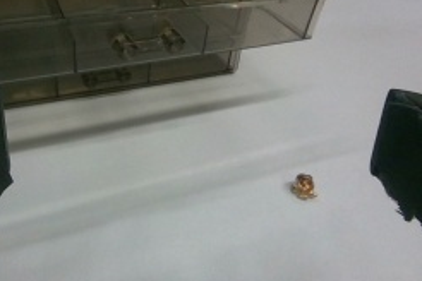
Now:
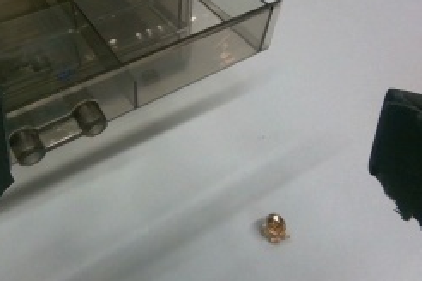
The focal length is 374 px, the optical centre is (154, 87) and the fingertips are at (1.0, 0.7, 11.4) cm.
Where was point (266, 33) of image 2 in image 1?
[309, 25]
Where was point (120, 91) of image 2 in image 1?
[194, 29]
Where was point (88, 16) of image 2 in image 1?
out of view
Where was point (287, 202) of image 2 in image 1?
[317, 173]
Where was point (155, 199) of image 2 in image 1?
[200, 153]
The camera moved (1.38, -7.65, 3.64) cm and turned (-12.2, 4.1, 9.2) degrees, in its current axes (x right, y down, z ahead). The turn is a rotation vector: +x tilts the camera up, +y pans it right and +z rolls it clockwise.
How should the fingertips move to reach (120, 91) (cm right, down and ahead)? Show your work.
In image 1: (194, 29)
Lens distortion: small
Corrected for the turn = (194, 29) rotated by (12.2, -4.1, -9.2) degrees = (152, -60)
Disparity in y = -60 − 91 = -151 px
Pixels from centre = -60 − 87 = -147 px
Depth = (focal length × move down − pixels from centre × move ahead) ÷ disparity = (374 × (-7.65) − (-147) × 3.64) ÷ (-151) = (-2861.1 − (-535.08)) ÷ (-151) = -2326.02 ÷ (-151) = 15.4 cm
Right of the camera = (x − centre x) × depth ÷ focal length = (120 − 154) × 15.4 ÷ 374 = -1.4 cm
Down from the camera = (y − centre y) × depth ÷ focal length = (91 − 87) × 15.4 ÷ 374 = 0.2 cm
From the fingertips = (right, down, depth) − fingertips = (-1.4, 0.2, 15.4) − (1.0, 0.7, 11.4) = (-2.4, -0.5, 4.0) cm
If I closed now, would that point be between the fingertips? no
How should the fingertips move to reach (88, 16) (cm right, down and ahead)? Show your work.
In image 1: out of view, so can't triangulate
Depth by eye ≈ 20.0 cm
Right of the camera = (x − centre x) × depth ÷ focal length = (88 − 154) × 20.0 ÷ 374 = -3.5 cm
Down from the camera = (y − centre y) × depth ÷ focal length = (16 − 87) × 20.0 ÷ 374 = -3.8 cm
From the fingertips = (right, down, depth) − fingertips = (-3.5, -3.8, 20.0) − (1.0, 0.7, 11.4) = (-4.5, -4.5, 8.6) cm
If I closed now, would that point be between the fingertips? no
